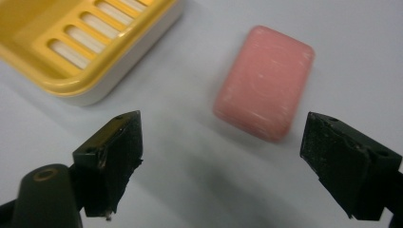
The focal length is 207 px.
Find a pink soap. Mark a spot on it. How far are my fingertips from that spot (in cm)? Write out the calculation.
Where the fingertips would meet: pixel (217, 126), depth ≈ 11.2 cm
Pink soap: pixel (264, 81), depth ≈ 14.0 cm
Ahead = object depth − fingertip depth = 14.0 − 11.2 = 2.8 cm
Right of the fingertips ≈ 3.4 cm
Down from the fingertips ≈ -2.8 cm
Total distance = √(ahead² + right² + down²) = √(2.8² + 3.4² + (-2.8)²) = 5.2 cm
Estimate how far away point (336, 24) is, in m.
0.202
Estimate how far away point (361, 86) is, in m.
0.180
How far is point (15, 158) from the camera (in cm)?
14.3
